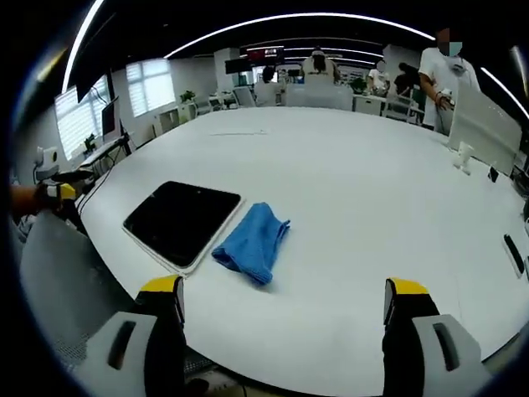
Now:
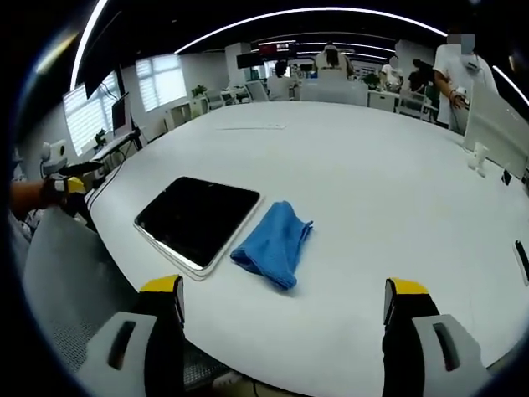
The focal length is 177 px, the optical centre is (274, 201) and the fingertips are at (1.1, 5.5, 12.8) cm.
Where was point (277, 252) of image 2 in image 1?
[254, 250]
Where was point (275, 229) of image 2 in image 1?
[253, 229]
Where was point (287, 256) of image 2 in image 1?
[264, 254]
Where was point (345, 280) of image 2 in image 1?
[323, 276]
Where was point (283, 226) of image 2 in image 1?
[261, 226]
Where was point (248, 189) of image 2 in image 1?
[229, 192]
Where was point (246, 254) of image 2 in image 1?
[226, 252]
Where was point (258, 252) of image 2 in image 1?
[237, 250]
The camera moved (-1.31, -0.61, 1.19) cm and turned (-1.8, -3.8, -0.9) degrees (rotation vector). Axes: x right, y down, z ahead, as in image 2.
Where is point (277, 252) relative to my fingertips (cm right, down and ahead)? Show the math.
In image 1: (254, 250)
Lens distortion: small
With the camera's turn undone = (254, 250) rotated by (1.8, 3.8, 0.9) degrees = (265, 244)
Parallax in x = 265 - 277 = -12 px
Pixels from centre = 265 - 274 = -9 px
Depth = (focal length * move right - pixels from centre * move ahead) / parallax = (177 * (-1.31) - (-9) * 1.19) / (-12) = (-231.87 - (-10.71)) / (-12) = -221.16 / (-12) = 18.4 cm
Right of the camera ~ 0.3 cm
Down from the camera ~ 5.5 cm
Offset = (right, down, depth) - fingertips = (0.3, 5.5, 18.4) - (1.1, 5.5, 12.8) = (-0.8, 0.0, 5.6) cm
Between the fingers? no
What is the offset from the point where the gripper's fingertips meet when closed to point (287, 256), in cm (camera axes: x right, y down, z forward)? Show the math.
In image 1: (264, 254)
Lens distortion: too large to triangulate
Depth by eye ~ 18.7 cm
Right of the camera ~ 1.4 cm
Down from the camera ~ 6.1 cm
Offset = (right, down, depth) - fingertips = (1.4, 6.1, 18.7) - (1.1, 5.5, 12.8) = (0.3, 0.6, 5.9) cm
Between the fingers? no
